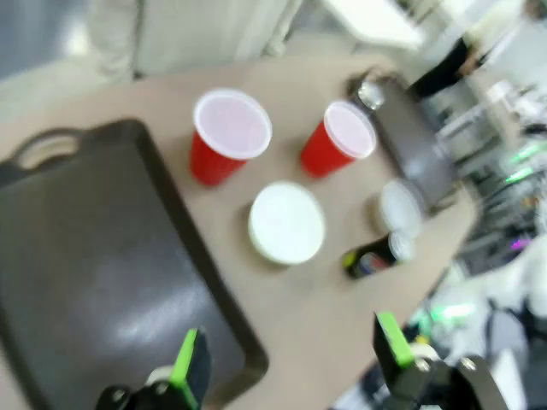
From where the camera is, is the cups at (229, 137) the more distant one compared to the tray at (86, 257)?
Yes.

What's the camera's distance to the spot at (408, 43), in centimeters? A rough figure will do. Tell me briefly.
The distance between the lens and the spot at (408, 43) is 114 cm.

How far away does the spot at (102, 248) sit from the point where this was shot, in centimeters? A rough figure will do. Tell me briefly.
Looking through the camera, the spot at (102, 248) is about 34 cm away.

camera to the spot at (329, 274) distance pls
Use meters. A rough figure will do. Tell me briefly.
The camera sees the spot at (329, 274) at a depth of 0.48 m.

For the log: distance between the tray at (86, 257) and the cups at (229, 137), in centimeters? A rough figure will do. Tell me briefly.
Measured point to point, the tray at (86, 257) and the cups at (229, 137) are 23 cm apart.

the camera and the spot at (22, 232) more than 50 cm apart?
No.

